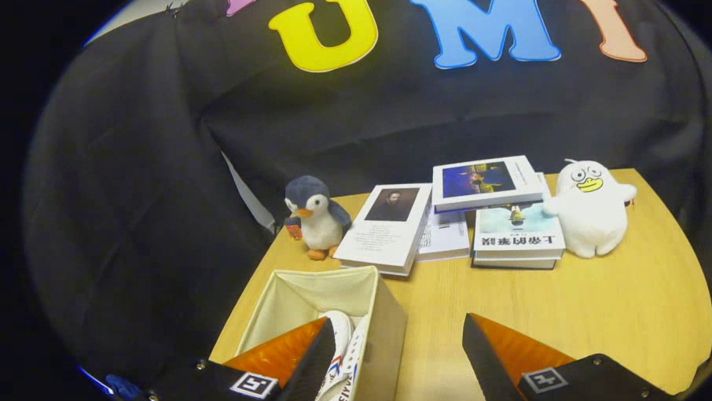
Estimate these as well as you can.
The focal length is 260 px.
Depth to the open storage box @ (382, 337), please. ~302 mm
Depth to the surface at (372, 229), please. ~579 mm
Depth to the surface at (464, 170), please. ~601 mm
